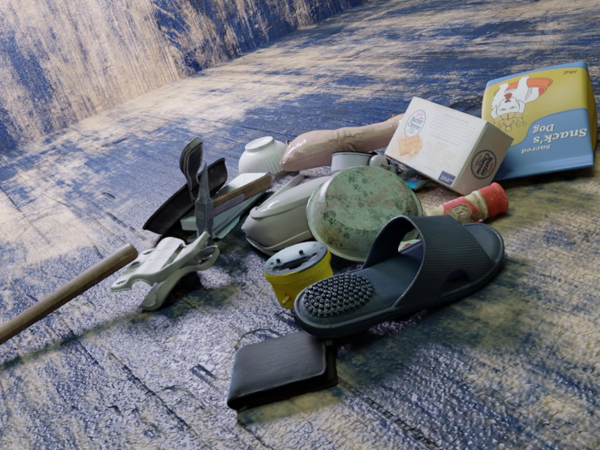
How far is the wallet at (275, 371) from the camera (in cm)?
78.3
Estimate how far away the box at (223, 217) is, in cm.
129.4
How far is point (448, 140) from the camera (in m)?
1.069
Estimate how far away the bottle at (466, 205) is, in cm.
96.8
